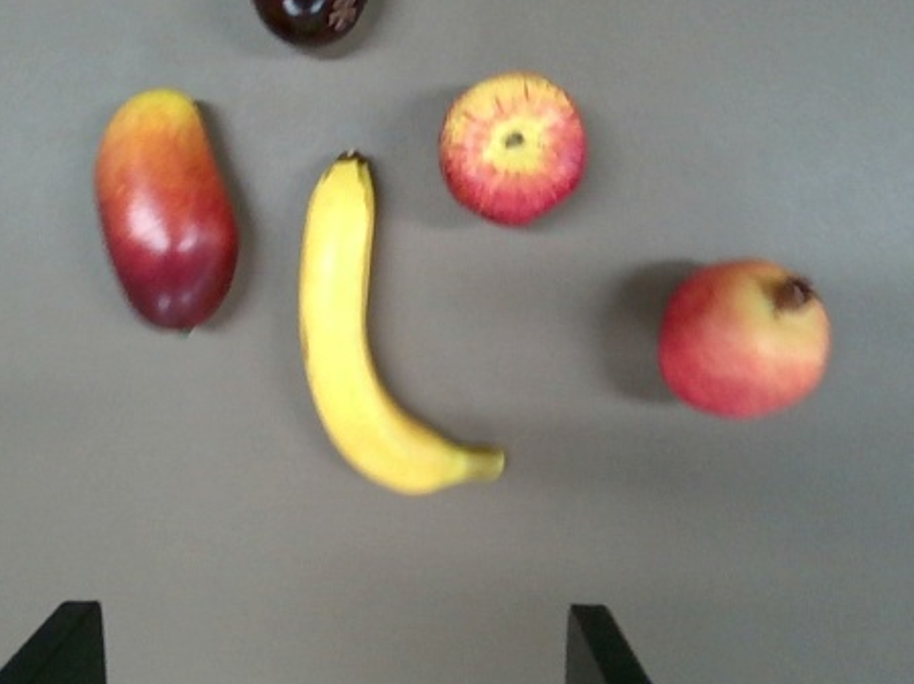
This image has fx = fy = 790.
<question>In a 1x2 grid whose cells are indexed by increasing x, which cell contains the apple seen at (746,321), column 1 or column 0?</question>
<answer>column 1</answer>
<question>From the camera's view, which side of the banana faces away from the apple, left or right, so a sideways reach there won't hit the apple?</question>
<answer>left</answer>
